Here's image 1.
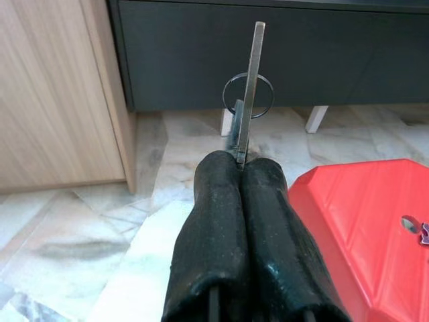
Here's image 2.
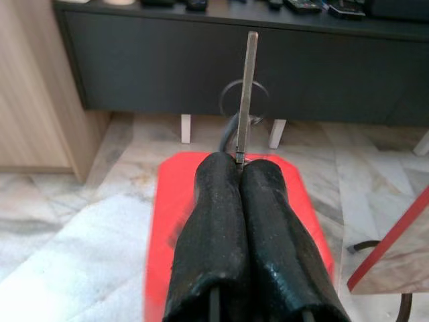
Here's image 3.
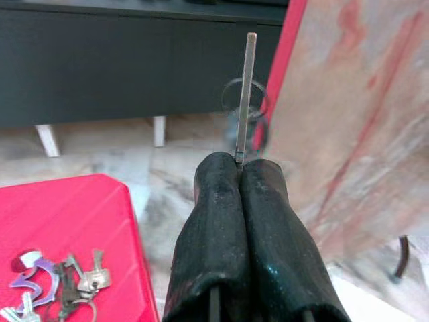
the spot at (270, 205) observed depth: 6.6 centimeters.
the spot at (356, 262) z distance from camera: 89.1 centimeters.
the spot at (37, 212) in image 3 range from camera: 37.6 centimeters.
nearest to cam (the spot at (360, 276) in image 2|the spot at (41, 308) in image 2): The spot at (360, 276) in image 2.
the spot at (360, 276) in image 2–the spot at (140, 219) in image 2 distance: 64.4 centimeters.
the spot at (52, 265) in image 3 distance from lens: 32.2 centimeters.
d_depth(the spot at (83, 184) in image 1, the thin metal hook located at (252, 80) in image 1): 71.9 centimeters.
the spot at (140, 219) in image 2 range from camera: 88.6 centimeters.
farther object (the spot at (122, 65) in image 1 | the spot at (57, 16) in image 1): The spot at (122, 65) in image 1.
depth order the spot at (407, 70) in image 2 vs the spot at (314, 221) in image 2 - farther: The spot at (407, 70) in image 2.
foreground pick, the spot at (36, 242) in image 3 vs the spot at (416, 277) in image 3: The spot at (36, 242) in image 3.
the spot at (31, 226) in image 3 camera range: 36.2 centimeters.
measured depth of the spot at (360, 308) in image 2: 74.5 centimeters.
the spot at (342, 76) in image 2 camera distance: 90.4 centimeters.
